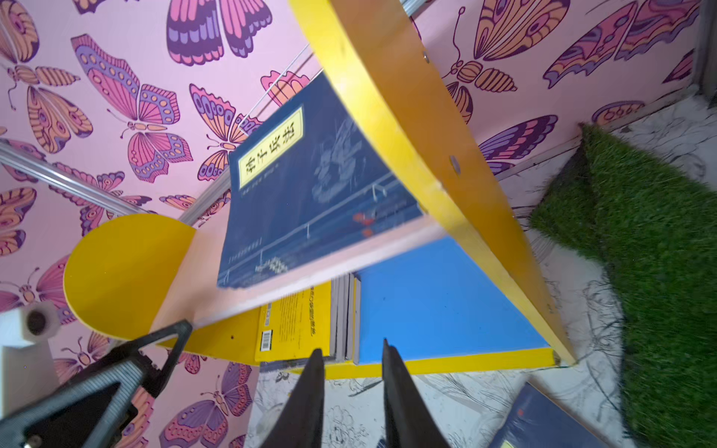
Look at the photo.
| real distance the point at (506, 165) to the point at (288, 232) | 581 mm |
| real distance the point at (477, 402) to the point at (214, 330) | 476 mm |
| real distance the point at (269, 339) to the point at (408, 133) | 515 mm |
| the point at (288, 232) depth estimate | 164 mm |
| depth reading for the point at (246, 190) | 225 mm |
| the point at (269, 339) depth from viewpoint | 501 mm |
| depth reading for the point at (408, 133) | 92 mm |
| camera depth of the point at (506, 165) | 574 mm |
